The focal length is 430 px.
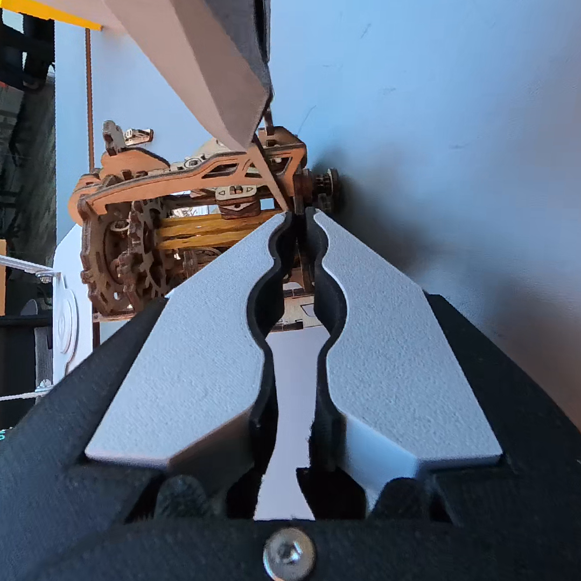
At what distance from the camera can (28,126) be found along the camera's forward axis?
4.653m

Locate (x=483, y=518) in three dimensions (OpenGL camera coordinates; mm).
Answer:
(25, -29, -59)

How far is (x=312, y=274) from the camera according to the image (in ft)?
0.460

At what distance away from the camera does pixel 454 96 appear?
142 mm

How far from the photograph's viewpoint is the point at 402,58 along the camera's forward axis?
0.518 feet

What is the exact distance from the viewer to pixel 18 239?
4768mm

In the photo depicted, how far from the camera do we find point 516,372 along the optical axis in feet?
0.255

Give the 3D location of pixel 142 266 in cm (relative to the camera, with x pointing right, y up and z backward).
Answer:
(-5.1, 0.9, -15.1)

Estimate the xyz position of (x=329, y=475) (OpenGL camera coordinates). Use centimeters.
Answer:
(1.7, -7.5, -18.7)

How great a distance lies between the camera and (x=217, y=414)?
73mm

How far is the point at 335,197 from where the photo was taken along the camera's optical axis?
17.9cm

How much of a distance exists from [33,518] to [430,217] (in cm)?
13.5

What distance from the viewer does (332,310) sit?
101mm
